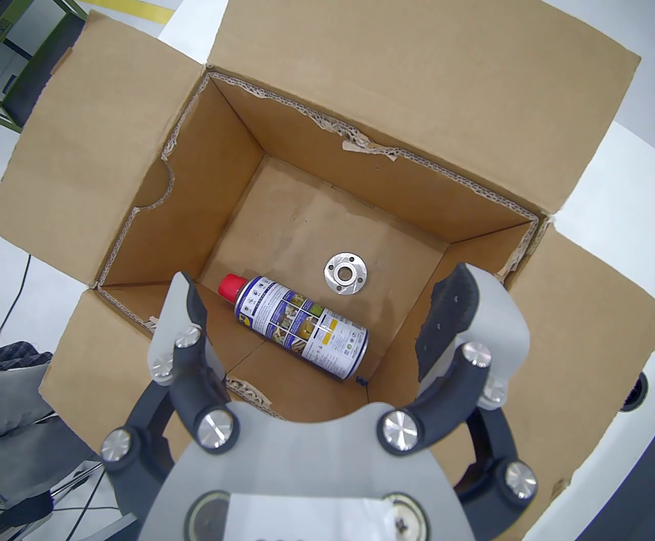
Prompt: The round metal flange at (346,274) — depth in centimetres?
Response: 33.1 centimeters

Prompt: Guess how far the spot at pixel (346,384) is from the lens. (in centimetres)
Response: 29.4 centimeters

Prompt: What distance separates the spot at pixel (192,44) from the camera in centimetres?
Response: 38.7 centimeters

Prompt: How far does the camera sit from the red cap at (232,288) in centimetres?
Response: 30.3 centimeters

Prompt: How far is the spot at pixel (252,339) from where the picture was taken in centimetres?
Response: 28.2 centimeters

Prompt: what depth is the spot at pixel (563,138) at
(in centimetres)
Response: 14.9 centimeters

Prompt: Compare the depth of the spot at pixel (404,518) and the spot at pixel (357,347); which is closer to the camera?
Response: the spot at pixel (404,518)

